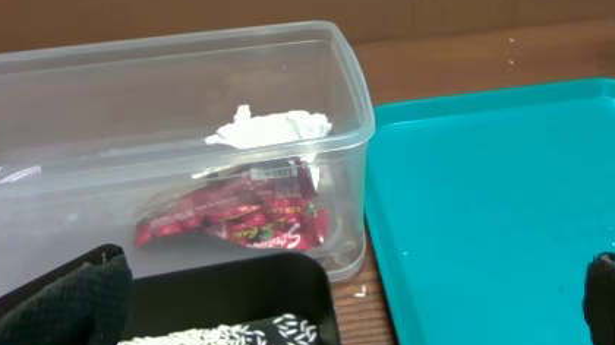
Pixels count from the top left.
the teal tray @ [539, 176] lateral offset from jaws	Right by 14.2 cm.
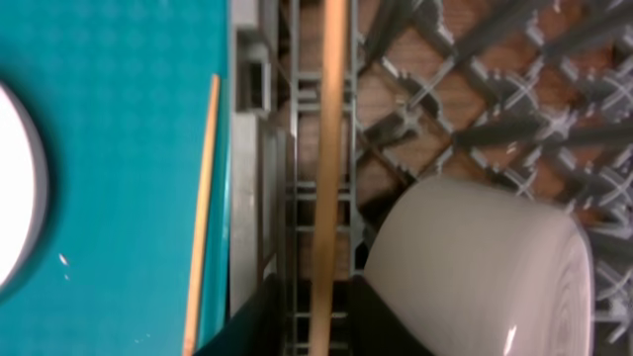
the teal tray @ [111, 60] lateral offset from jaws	Left by 13.2 cm.
